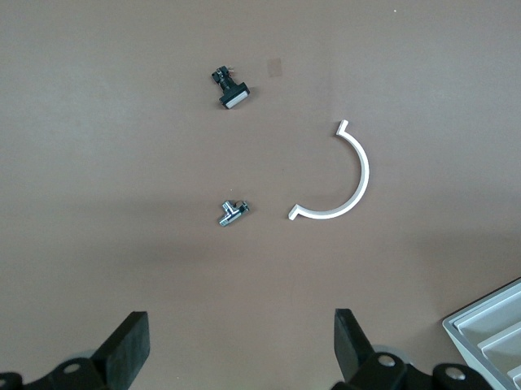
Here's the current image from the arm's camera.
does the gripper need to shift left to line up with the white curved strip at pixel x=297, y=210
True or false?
False

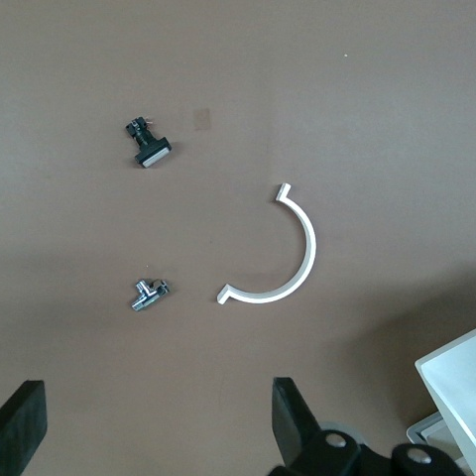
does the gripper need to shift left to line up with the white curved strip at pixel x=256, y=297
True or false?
False

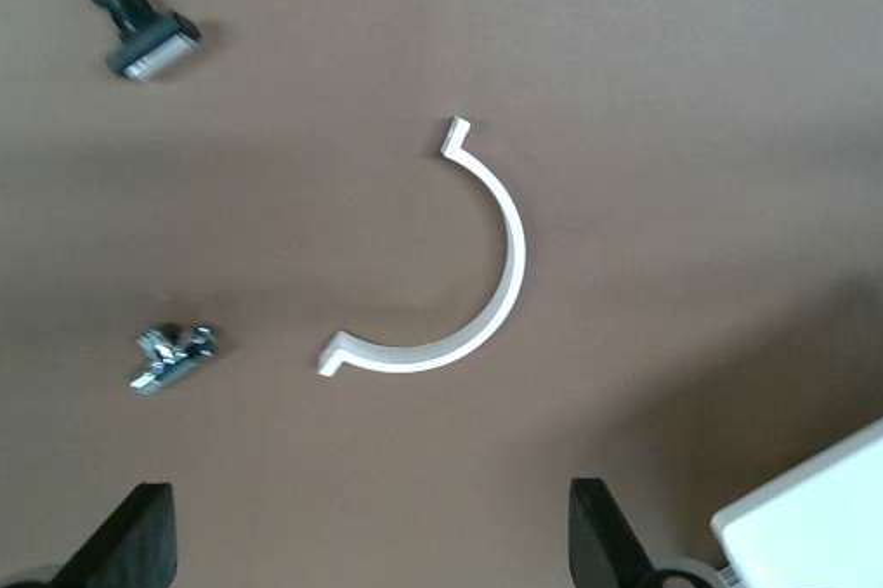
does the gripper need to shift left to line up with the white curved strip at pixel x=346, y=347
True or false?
True

